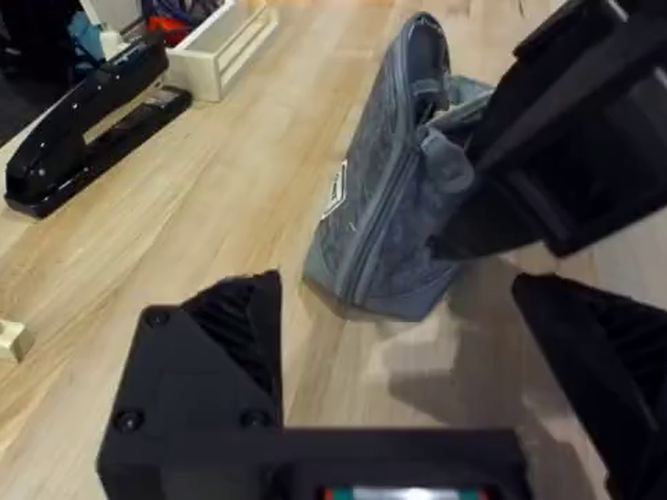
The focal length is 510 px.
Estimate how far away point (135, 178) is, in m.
0.388
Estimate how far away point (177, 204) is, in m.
0.365
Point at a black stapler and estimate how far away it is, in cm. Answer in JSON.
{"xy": [121, 104], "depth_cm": 39.8}
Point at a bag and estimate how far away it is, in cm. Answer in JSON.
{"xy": [405, 178], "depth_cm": 24.7}
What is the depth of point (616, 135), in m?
0.123
